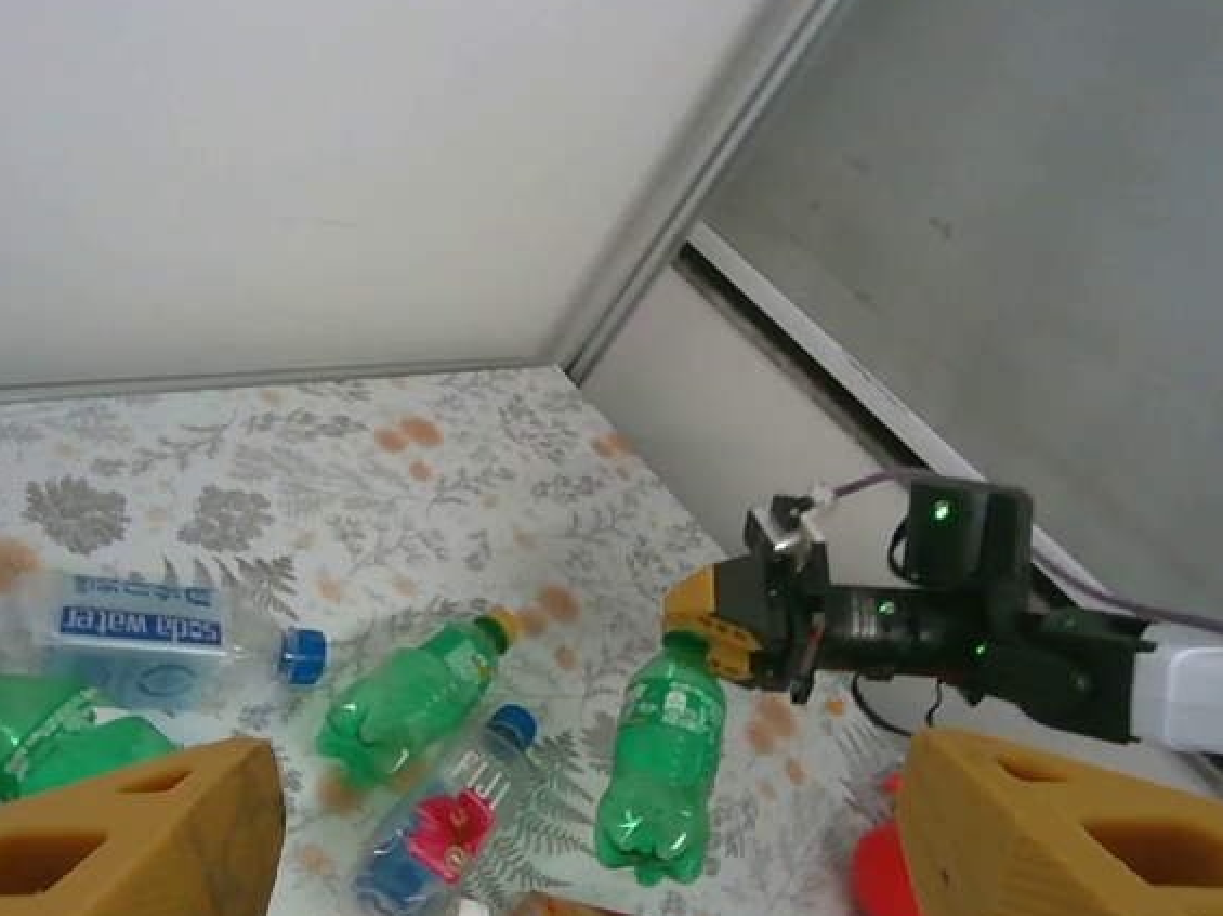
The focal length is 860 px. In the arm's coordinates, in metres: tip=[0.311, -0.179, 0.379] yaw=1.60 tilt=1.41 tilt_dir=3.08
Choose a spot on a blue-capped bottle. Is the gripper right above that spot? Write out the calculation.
Blue-capped bottle: at (156, 644)
Going straight down, the gripper lands: below the picture
Error right in the picture: about -0.068 m
Error up in the picture: about 0.234 m
Picture right, in the arm's axes = (cos(yaw), sin(yaw)) = (cos(1.60), sin(1.60)) = (-0.029, 1.000)
Picture up, in the arm's axes = (-sin(yaw), cos(yaw)) = (-1.000, -0.029)
Move = error right * picture right + error up * picture up = -0.068 * (-0.029, 1.000) + 0.234 * (-1.000, -0.029) = (-0.232, -0.075) m
New position = tip + move = (0.311, -0.179) + (-0.232, -0.075) = (0.079, -0.254) m
Distance to move = sqrt((-0.232)^2 + (-0.075)^2) = 0.244 m
Lined up (within 0.02 m)? 0.244 >= 0.02, so no
